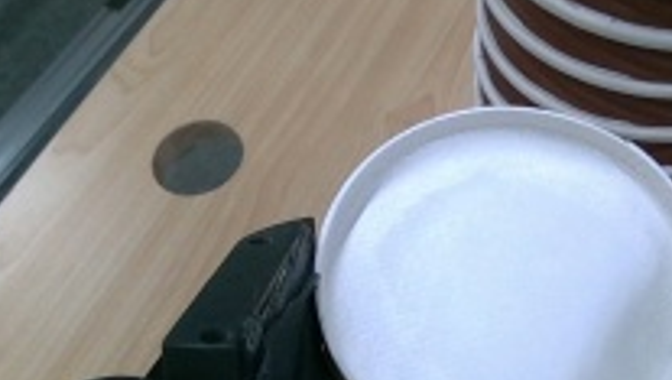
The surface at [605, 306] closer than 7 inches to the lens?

Yes.

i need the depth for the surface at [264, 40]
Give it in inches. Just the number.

17.4

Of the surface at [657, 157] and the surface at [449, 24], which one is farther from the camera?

surface at [449, 24]

